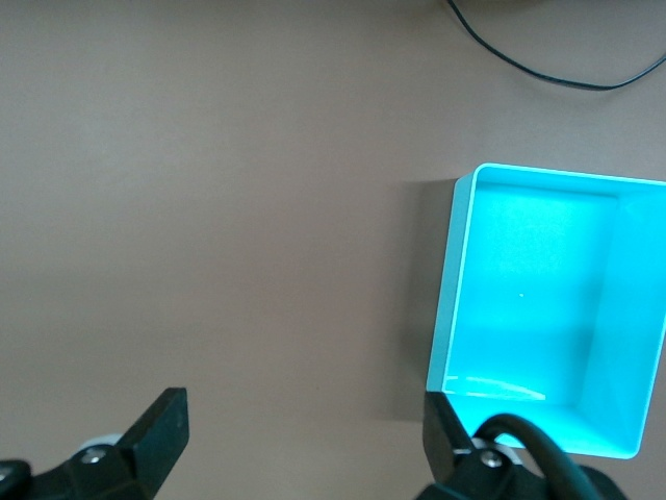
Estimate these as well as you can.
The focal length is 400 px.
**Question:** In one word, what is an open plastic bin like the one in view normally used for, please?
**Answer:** Storage

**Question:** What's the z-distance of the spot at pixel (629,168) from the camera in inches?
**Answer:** 20.7 in

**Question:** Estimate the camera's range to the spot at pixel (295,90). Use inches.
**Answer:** 20.2 in

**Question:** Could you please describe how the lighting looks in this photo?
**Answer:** The lighting is soft and somewhat dim, with a gentle shadow on the surface.

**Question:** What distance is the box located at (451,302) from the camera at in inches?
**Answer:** 18.2 in

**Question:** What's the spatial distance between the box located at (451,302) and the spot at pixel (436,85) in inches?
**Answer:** 10.8 in

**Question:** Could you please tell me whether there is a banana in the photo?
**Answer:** No, there isn't.

